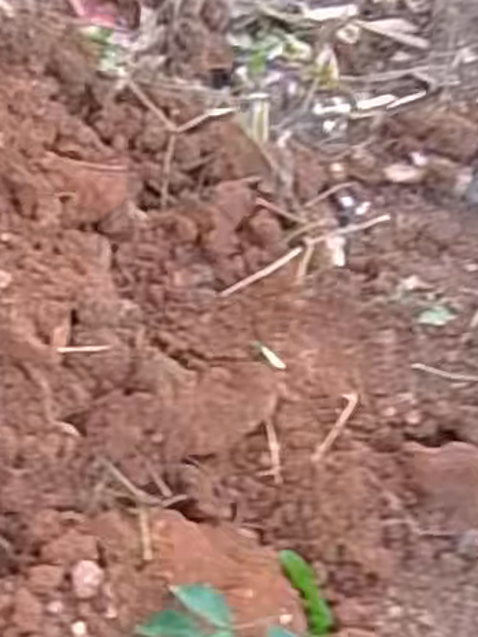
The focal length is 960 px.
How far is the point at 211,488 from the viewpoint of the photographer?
0.683 metres

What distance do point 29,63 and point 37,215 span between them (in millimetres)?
274

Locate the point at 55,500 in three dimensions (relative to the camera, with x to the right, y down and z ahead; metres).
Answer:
(-0.123, 0.122, 0.639)

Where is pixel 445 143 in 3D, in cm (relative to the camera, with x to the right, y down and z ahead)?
(22.1, -18.7, 104.2)

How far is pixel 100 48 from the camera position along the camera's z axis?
1.090 m

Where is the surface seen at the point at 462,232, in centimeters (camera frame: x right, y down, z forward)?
(22.6, -8.7, 98.6)

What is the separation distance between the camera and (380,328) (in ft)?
2.811

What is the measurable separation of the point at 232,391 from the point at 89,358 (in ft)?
0.357

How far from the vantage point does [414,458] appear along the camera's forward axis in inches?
28.52

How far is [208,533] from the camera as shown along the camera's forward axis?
2.174 feet

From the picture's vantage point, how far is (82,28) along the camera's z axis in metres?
1.100

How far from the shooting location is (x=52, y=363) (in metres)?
0.679

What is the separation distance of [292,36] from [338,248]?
331mm

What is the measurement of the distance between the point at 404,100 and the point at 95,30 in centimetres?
36.1

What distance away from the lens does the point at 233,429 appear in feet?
2.334

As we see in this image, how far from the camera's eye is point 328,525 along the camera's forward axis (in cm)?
70.9
